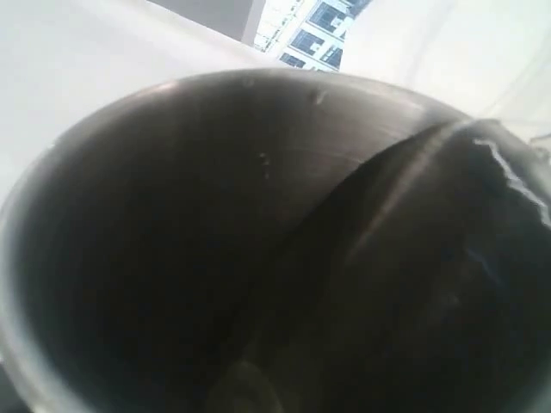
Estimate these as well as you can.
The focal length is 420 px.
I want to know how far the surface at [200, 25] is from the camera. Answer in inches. around 24.7 in
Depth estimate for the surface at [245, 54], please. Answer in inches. around 25.3 in
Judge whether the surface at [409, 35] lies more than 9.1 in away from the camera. yes
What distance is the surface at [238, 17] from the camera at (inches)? around 39.5 in
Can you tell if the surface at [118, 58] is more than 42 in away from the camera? no
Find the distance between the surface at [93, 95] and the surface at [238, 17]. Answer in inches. around 21.8 in
